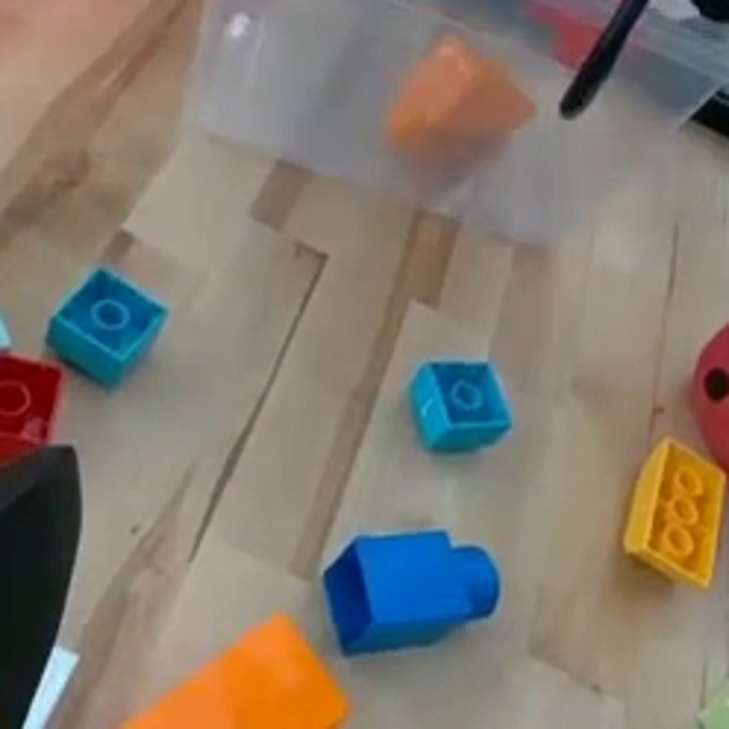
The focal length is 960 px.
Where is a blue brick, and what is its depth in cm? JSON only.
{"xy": [413, 583], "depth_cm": 32.6}
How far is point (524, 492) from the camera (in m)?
0.408
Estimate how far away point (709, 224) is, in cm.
58.3
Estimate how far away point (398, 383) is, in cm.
41.8
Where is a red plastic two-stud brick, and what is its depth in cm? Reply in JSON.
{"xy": [7, 410], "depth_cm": 33.0}
